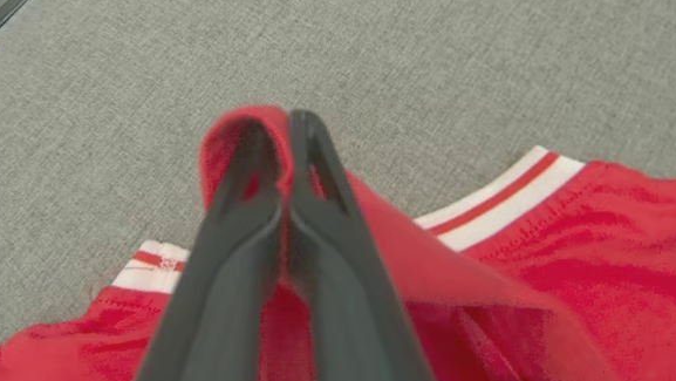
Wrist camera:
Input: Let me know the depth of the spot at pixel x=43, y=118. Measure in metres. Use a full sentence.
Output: Measured from the camera, the spot at pixel x=43, y=118 is 0.221m away.
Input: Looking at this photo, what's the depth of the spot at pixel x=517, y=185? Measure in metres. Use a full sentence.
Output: The spot at pixel x=517, y=185 appears at a camera distance of 0.202m.
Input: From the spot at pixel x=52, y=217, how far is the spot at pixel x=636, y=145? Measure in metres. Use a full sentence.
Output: In the real scene, the spot at pixel x=52, y=217 and the spot at pixel x=636, y=145 are separated by 0.214m, point to point.
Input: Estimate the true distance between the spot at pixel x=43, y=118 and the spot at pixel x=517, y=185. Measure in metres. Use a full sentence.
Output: The spot at pixel x=517, y=185 lies at a distance from the spot at pixel x=43, y=118 of about 0.183m.
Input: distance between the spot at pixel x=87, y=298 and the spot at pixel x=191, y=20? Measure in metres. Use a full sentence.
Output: Measured in 3D, the distance from the spot at pixel x=87, y=298 to the spot at pixel x=191, y=20 is 0.116m.
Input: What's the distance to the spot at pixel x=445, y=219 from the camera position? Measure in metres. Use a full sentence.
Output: Seen from the camera, the spot at pixel x=445, y=219 lies at a depth of 0.200m.
